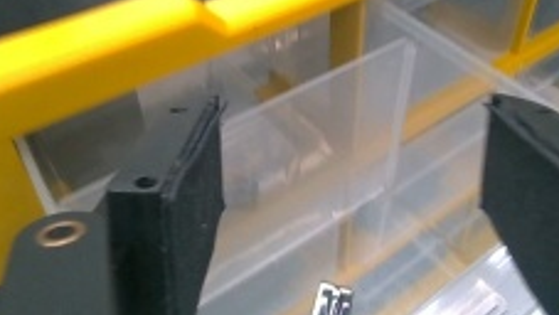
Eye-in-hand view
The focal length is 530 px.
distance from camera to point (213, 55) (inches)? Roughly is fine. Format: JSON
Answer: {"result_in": 6}
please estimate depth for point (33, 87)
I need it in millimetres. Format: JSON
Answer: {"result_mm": 124}
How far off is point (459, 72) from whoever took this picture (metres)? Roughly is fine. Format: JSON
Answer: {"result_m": 0.17}
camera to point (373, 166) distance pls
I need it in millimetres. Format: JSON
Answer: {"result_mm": 205}
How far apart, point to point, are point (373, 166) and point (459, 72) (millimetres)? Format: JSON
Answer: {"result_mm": 53}
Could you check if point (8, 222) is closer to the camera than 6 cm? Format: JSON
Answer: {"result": false}
